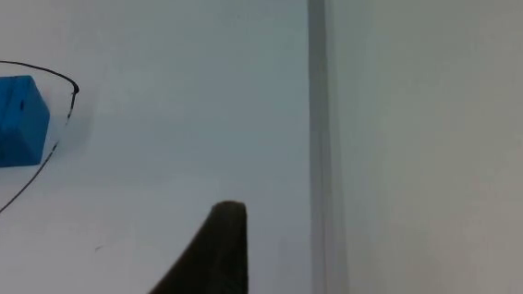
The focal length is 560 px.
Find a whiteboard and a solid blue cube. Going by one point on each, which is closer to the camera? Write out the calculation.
Whiteboard: pixel (201, 111), depth ≈ 46.3 cm
Solid blue cube: pixel (12, 111), depth ≈ 39.9 cm
Depths: 39.9 < 46.3
Answer: solid blue cube
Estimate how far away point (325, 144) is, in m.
0.443
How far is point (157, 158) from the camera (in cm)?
43.4
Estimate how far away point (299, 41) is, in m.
0.517
